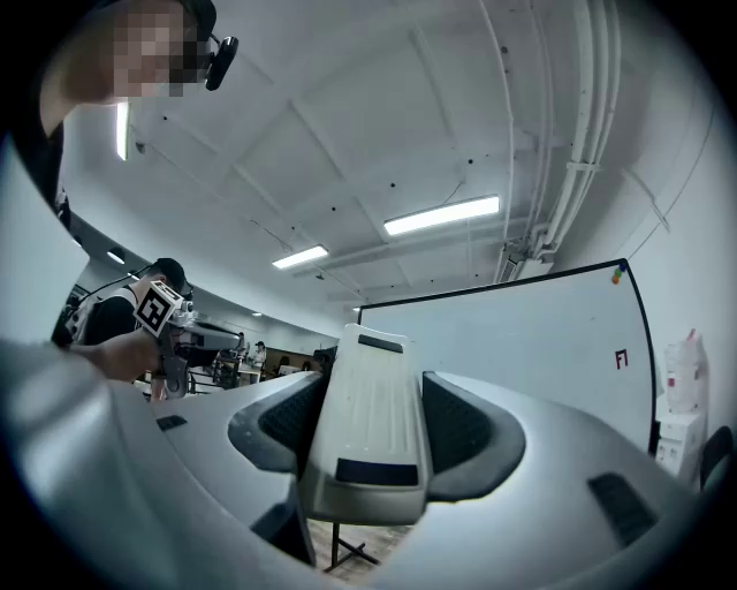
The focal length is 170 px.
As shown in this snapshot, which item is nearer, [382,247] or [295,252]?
[295,252]

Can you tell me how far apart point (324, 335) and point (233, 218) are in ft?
15.050

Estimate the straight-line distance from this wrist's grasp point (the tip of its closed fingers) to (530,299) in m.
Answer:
0.663

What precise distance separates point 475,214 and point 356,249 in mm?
2711

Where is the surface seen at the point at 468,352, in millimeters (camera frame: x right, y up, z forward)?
(338, -219, 540)

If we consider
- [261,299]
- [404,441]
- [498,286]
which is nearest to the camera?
[404,441]

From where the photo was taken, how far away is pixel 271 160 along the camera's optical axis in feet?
6.856

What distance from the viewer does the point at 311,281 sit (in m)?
5.239

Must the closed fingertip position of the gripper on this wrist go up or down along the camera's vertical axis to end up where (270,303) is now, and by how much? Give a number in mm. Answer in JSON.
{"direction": "down", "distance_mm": 343}

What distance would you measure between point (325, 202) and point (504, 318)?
118.34 inches

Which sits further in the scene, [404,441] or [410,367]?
[410,367]

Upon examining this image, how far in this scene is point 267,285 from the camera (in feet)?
13.792

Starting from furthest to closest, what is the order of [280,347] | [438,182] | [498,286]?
1. [280,347]
2. [438,182]
3. [498,286]

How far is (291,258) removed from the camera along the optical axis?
282.4cm

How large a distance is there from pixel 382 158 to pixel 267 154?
5.708 ft

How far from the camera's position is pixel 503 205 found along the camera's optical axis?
84.16 inches

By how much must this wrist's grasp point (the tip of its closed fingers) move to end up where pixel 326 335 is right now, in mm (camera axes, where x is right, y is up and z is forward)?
(-1591, -1631, 5934)

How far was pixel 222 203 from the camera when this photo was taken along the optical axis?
2.797 metres

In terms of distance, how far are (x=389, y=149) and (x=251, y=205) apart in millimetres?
2788

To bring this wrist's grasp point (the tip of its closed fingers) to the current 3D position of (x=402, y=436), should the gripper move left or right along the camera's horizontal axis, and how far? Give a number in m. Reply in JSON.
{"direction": "right", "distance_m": 0.021}

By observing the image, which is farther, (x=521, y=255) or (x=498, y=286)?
(x=521, y=255)

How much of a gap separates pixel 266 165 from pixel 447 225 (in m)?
3.074

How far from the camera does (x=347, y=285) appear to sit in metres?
5.100

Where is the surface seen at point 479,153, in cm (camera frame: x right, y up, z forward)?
(133.4, 166.2, 160.5)

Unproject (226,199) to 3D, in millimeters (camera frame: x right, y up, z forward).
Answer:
(-2951, 1822, 2713)

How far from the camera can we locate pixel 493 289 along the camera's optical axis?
1.857ft

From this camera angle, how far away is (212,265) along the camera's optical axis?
10.034ft
